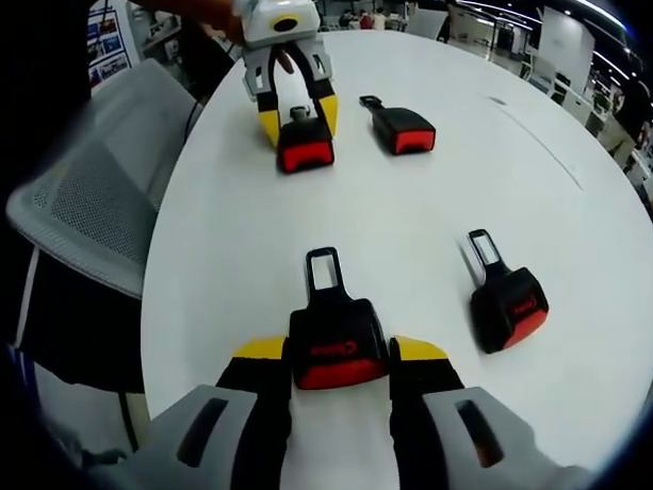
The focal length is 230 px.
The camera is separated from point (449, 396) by 5.2 centimetres.
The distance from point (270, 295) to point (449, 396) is 12.8 centimetres.
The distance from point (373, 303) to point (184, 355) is 14.6 centimetres.
